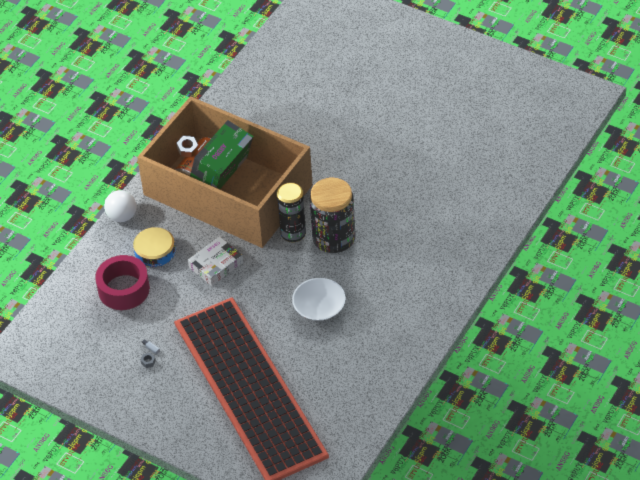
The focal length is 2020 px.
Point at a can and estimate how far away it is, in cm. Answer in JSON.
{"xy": [154, 247], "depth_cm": 414.9}
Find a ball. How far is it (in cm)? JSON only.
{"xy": [120, 206], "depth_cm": 419.3}
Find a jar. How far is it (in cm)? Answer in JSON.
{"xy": [332, 215], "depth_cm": 406.4}
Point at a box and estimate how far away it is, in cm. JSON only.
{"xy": [215, 261], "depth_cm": 412.9}
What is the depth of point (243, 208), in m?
4.113
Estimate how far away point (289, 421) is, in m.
3.883
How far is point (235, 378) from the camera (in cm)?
395.0
